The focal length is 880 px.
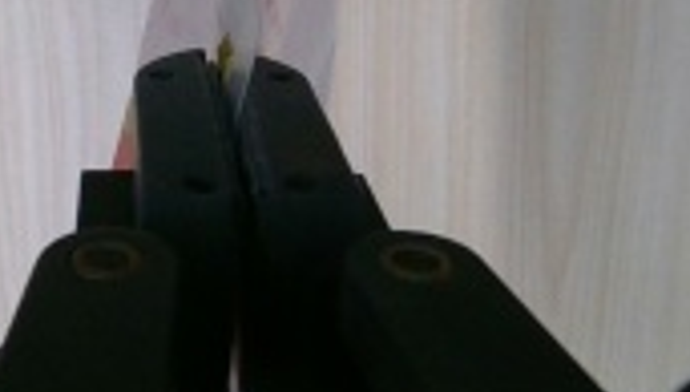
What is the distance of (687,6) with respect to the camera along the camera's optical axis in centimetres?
32.6

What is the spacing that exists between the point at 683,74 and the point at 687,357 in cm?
10.2

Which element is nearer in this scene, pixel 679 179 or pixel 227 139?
pixel 227 139

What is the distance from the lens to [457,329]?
7.1cm

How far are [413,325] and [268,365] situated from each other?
0.02 m

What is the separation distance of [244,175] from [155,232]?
1.6cm

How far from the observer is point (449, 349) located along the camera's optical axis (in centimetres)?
6.8

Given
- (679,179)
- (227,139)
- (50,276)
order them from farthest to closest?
1. (679,179)
2. (227,139)
3. (50,276)

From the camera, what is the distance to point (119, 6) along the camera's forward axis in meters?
0.35

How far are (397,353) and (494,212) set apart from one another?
0.938ft

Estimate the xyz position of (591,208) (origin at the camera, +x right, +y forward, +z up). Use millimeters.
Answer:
(86, 344, -3)

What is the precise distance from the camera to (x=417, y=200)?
0.35 metres

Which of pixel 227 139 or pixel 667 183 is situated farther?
pixel 667 183

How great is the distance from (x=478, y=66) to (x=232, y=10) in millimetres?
224

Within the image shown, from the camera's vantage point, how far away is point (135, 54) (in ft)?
1.17

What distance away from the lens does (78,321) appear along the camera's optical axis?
6.6 cm

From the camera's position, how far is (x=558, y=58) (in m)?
0.33

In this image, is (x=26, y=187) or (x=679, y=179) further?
(x=26, y=187)

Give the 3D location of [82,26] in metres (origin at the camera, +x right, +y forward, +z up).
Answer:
(-0.110, 0.355, 0.072)

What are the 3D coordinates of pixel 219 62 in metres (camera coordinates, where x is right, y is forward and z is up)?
(-0.019, 0.129, 0.020)

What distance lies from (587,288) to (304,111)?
266 millimetres

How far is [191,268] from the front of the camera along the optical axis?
0.274ft

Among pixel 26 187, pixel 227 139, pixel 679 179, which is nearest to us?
pixel 227 139
